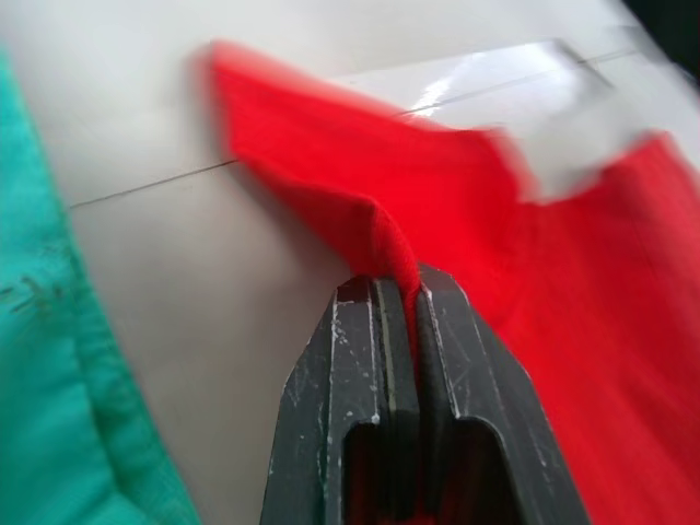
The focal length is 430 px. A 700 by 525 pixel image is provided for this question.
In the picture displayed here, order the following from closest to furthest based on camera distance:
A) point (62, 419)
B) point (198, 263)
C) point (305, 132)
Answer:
point (62, 419), point (198, 263), point (305, 132)

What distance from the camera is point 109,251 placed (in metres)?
0.091

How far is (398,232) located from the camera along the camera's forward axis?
0.086 m

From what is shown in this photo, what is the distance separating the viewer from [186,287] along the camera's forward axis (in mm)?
95

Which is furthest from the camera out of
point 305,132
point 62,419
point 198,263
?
point 305,132

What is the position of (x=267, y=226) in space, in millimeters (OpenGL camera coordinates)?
(-21, 9, -109)

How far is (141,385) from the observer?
0.082 metres

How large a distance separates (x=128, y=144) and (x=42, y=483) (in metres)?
0.074

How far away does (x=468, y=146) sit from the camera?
16.3 centimetres

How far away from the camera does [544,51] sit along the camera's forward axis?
0.969ft

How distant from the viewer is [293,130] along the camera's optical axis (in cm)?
12.5

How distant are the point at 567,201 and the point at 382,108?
0.293ft

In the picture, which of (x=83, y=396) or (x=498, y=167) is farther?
(x=498, y=167)

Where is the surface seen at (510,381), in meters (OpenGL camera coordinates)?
(0.022, -0.017, -0.061)

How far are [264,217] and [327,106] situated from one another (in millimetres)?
47

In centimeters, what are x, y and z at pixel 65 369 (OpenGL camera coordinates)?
(-5.2, -1.9, -7.7)

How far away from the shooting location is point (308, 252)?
11.0 cm

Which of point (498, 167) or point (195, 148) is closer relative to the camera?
point (195, 148)

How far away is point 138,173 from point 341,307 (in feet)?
0.218

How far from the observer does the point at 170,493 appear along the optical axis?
0.075 metres

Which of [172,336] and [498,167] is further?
[498,167]

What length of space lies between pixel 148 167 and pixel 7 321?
46 millimetres

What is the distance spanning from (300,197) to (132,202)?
0.039 metres
